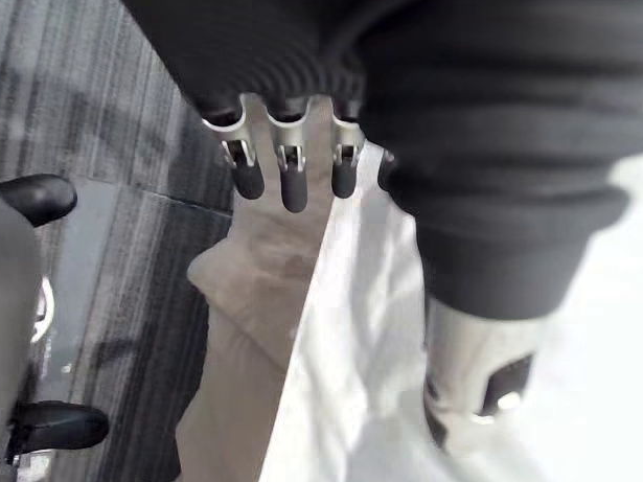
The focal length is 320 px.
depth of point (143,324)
57.6 centimeters.
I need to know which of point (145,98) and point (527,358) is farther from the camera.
Point (145,98).
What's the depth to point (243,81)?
8.1 centimeters.
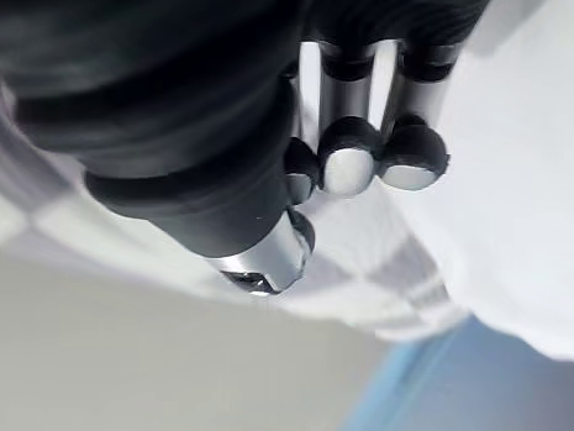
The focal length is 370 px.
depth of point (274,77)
6.3 centimeters.
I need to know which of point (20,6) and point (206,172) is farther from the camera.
Point (206,172).
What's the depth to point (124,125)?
5.2 centimeters.
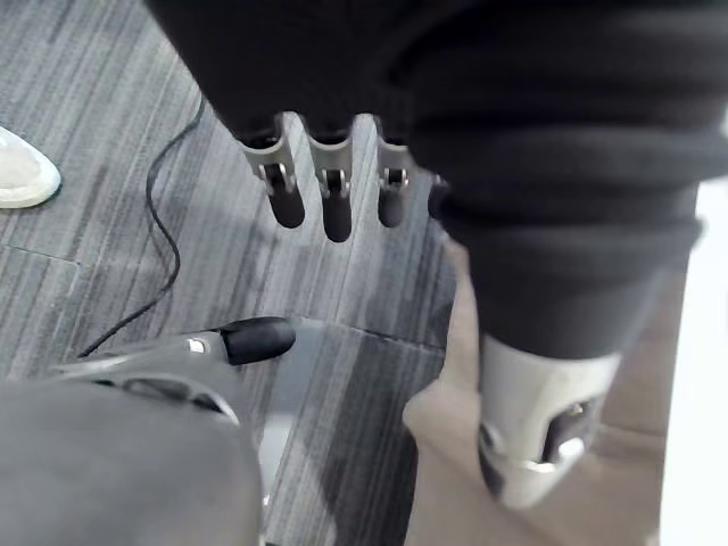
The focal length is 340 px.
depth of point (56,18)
55.3 centimeters.
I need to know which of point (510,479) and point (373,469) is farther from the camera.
Point (373,469).
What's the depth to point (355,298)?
62.2 centimeters.
